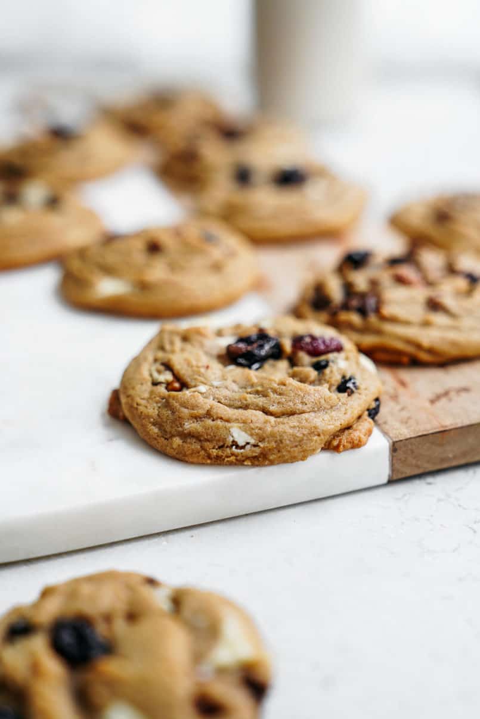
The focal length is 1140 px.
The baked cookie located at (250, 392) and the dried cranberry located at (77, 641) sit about 113 millimeters from each other.
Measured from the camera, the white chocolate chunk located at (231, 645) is 292 millimeters away.
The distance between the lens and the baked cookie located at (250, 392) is 374 millimeters.
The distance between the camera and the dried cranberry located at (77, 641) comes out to 289 millimeters.
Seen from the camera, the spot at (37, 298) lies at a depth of 481 millimeters.
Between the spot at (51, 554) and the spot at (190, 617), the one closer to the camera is the spot at (190, 617).
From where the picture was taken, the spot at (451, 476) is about 382 millimeters away.
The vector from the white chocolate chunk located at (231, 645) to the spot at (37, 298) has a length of 228 millimeters.
